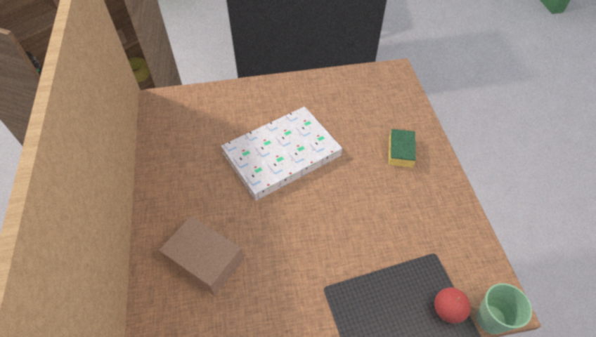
> From where the camera sits, does the cup seen at (504, 309) lie nearer than the book seen at (280, 152)?
Yes
> distance from camera to the spot at (306, 148)? Answer in a sentence.
The camera is separated from the spot at (306, 148) by 105.3cm.
> how far away is the sponge seen at (402, 148) from the camera in this shot
Answer in a sentence.
Along the camera's viewing axis, the sponge seen at (402, 148) is 104.7cm out.
> Tell me how far it is between the spot at (275, 149) and the book seen at (280, 152). Answer in a sentence.
Measured in 3D, the distance from the spot at (275, 149) to the book seen at (280, 152) is 1.5cm.
